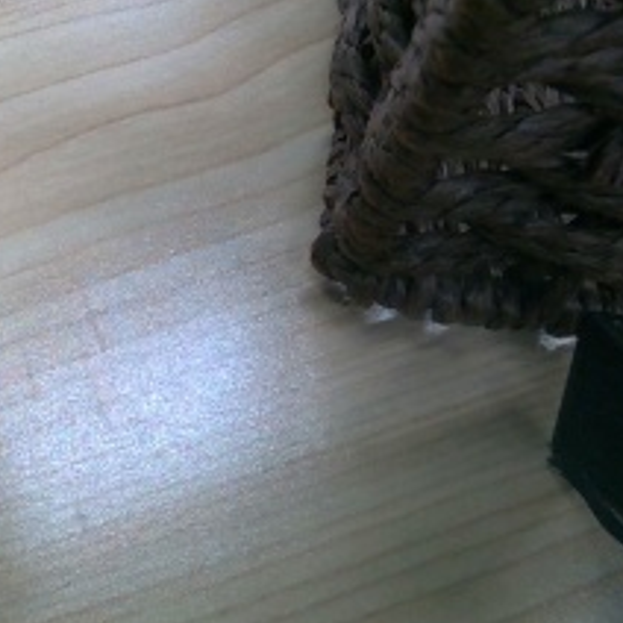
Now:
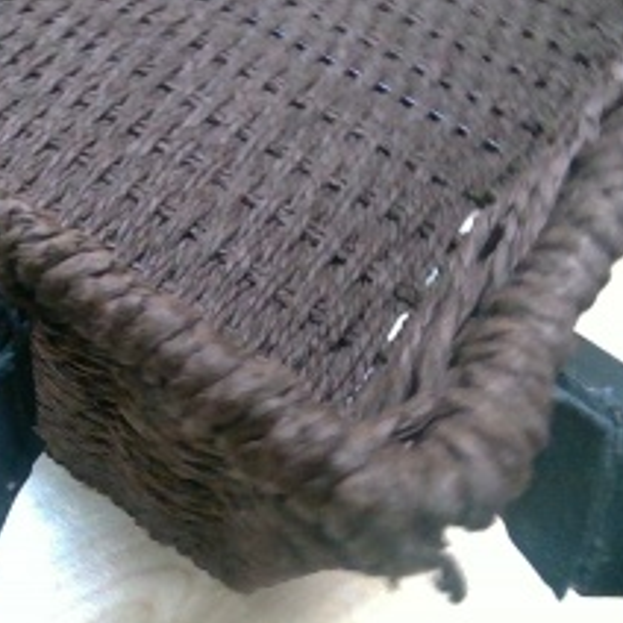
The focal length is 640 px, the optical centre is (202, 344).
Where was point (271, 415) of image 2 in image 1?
moved
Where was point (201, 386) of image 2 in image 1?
moved
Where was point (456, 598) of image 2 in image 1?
out of view
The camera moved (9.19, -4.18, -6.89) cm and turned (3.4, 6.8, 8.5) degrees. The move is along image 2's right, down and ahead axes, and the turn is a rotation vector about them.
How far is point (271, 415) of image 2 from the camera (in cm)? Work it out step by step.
Same point in image 1: it moved, so can't triangulate
Estimated depth ~ 7.1 cm
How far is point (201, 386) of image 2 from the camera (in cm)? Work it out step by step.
Same point in image 1: it moved, so can't triangulate
Estimated depth ~ 7.4 cm
